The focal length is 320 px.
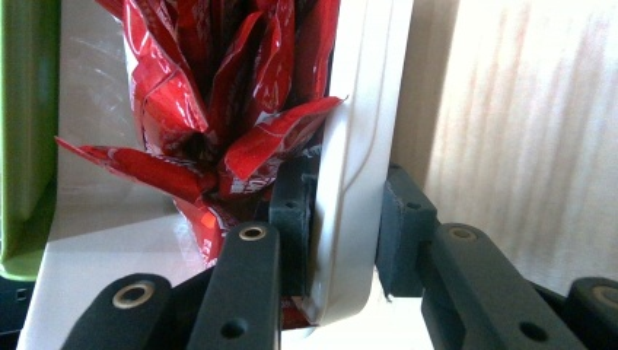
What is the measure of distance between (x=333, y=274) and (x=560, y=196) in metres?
0.07

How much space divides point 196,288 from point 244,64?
0.202ft

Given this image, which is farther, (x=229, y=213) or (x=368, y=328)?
(x=368, y=328)

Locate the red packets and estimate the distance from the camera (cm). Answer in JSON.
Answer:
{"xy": [219, 88], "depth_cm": 8.9}

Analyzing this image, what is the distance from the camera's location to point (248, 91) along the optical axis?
3.61 inches

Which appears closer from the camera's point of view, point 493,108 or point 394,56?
point 394,56

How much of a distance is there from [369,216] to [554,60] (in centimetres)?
6.9

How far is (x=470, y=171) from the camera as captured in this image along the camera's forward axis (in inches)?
4.32

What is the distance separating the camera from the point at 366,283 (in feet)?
0.28

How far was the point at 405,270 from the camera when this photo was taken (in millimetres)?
77

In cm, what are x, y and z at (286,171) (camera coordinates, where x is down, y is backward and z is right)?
(-0.1, -9.0, -0.6)

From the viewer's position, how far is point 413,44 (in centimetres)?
12.8

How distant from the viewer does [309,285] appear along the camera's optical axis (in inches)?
3.35

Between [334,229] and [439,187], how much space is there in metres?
0.06

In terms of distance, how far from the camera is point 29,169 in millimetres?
124

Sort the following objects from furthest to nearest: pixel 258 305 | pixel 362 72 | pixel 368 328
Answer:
pixel 368 328
pixel 362 72
pixel 258 305

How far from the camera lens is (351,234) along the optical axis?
0.08 metres

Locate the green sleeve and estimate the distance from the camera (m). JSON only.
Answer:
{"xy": [25, 110], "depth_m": 0.115}

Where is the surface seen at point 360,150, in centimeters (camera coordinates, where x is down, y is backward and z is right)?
(-0.6, -8.1, 1.3)
